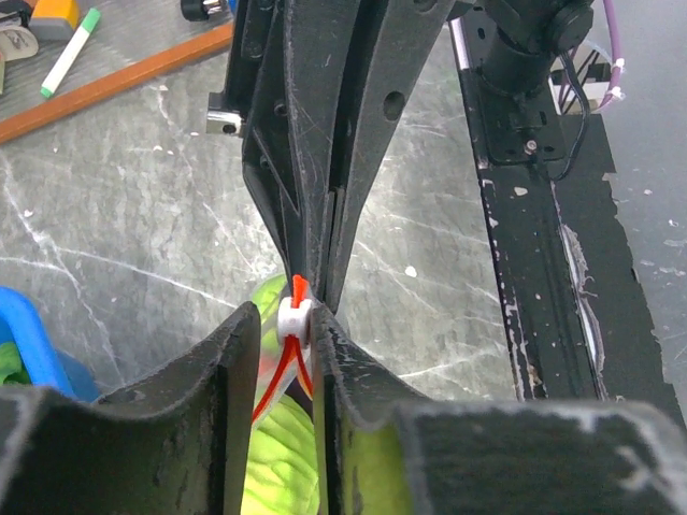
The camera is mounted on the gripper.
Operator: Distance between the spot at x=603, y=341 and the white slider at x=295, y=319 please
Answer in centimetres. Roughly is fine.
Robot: 34 centimetres.
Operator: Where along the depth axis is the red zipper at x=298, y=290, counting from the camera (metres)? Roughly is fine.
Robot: 0.15 metres.
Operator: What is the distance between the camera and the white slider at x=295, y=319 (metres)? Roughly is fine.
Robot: 0.14 metres.
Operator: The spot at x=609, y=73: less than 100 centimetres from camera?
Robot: Yes.
